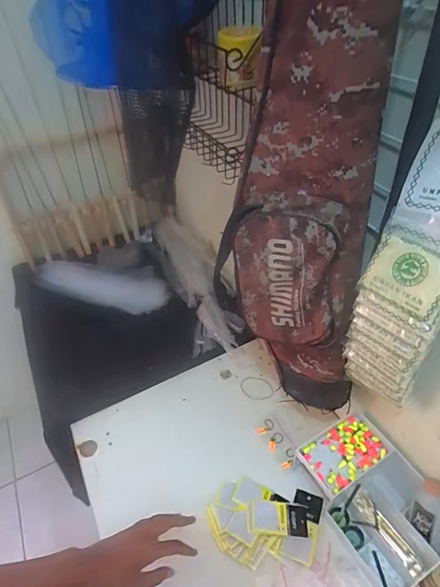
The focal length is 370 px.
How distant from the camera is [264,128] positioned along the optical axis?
427 mm

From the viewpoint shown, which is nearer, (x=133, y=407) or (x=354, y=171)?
(x=354, y=171)

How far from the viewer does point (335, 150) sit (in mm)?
388

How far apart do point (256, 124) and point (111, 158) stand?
0.761 m

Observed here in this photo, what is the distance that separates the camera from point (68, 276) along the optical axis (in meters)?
1.081

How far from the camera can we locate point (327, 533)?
61.2cm

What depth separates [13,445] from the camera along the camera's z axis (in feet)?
4.460

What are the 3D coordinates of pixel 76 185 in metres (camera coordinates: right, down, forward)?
(-0.441, -0.332, 1.124)

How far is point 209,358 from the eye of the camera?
0.865m

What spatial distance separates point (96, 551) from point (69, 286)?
0.743m

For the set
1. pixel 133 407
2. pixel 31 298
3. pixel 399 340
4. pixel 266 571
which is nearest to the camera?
pixel 399 340

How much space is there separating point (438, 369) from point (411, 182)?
0.279 metres

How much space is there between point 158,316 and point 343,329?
1.828 ft

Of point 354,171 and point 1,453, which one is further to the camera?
point 1,453

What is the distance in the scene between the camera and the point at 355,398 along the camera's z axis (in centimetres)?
68.3

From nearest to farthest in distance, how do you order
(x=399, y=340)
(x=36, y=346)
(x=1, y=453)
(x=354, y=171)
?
(x=354, y=171) < (x=399, y=340) < (x=36, y=346) < (x=1, y=453)

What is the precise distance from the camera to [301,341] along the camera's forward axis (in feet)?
1.789

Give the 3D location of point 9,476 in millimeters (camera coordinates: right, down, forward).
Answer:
(-777, 674, 1349)

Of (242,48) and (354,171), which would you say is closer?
(354,171)

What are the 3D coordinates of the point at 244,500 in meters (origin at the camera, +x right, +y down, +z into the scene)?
(0.042, 0.360, 0.636)

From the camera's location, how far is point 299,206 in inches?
17.33

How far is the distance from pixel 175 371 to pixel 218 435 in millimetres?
177

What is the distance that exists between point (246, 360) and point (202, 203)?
1.832 ft
